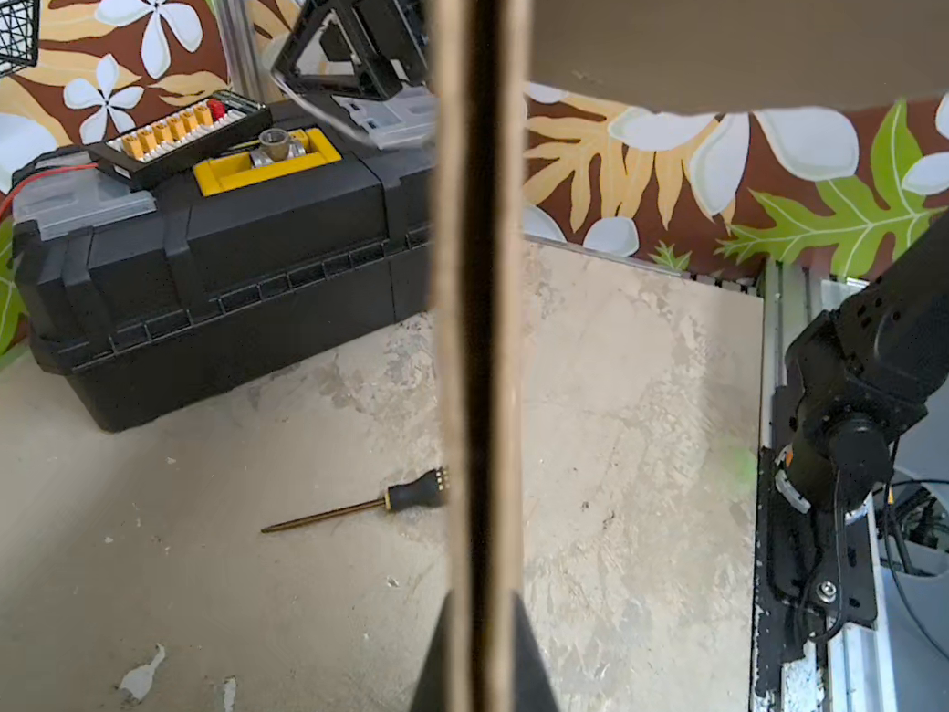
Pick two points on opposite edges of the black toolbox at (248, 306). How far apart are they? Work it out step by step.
Real size ≈ 17.3 cm
Endpoints: (214, 195), (268, 372)
Apparent size = √((268 - 214)² + (372 - 195)²) = 185 px
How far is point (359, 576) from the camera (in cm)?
45.8
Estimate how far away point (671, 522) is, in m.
0.495
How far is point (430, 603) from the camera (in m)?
0.443
